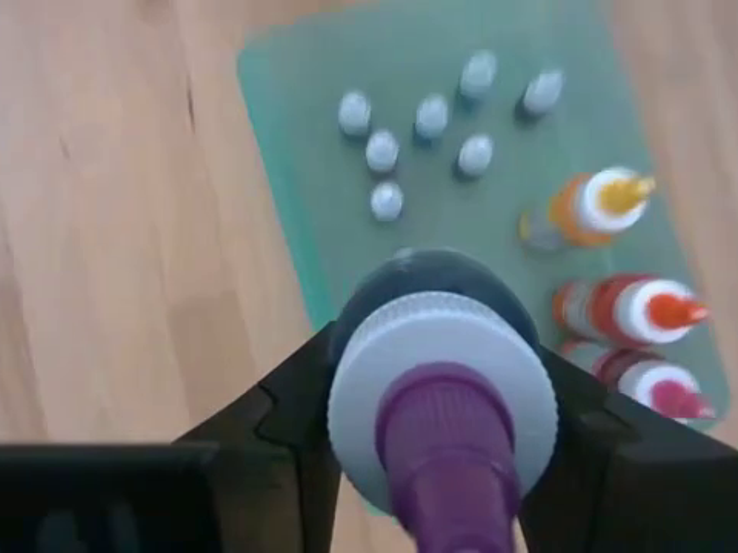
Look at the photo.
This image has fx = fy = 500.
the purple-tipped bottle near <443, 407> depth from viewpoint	60 mm
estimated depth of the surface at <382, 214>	300 mm
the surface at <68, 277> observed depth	328 mm
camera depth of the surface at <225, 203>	328 mm
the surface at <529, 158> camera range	330 mm
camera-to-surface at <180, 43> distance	332 mm
